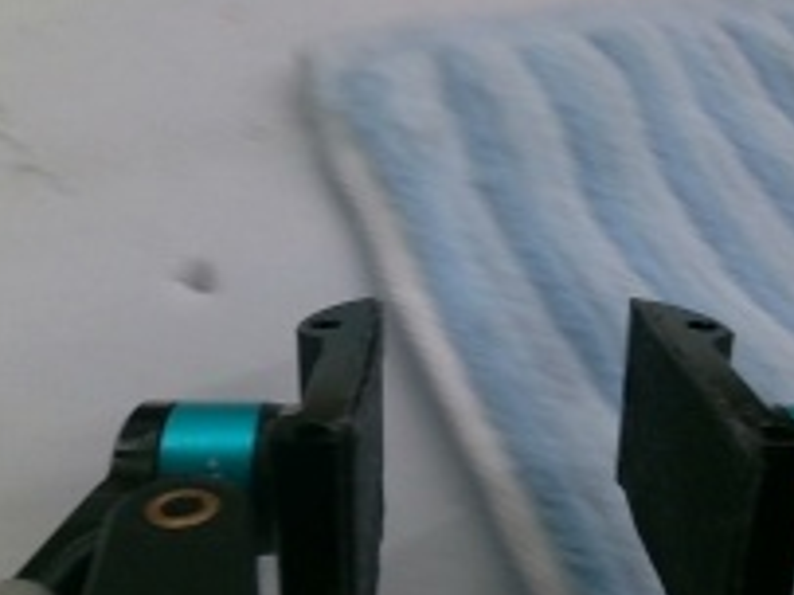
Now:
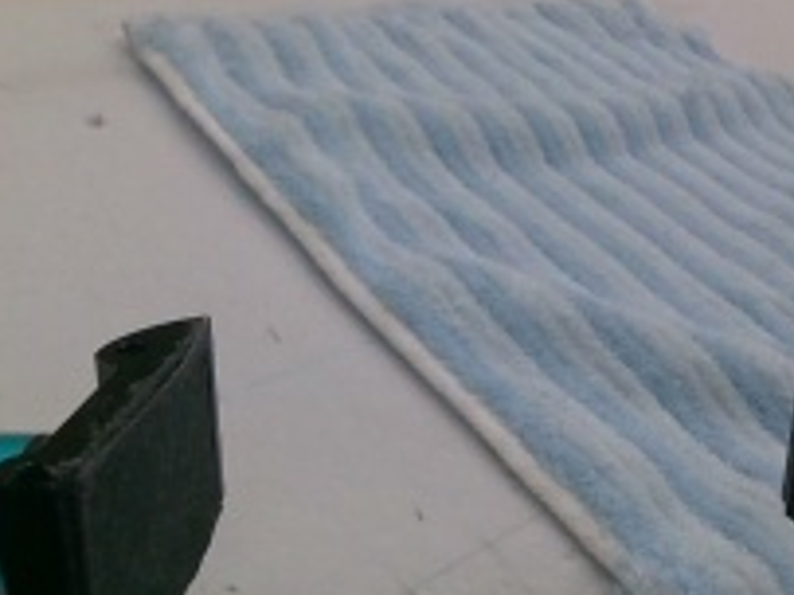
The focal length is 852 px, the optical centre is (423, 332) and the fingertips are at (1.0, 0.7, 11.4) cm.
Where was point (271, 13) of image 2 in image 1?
[554, 20]
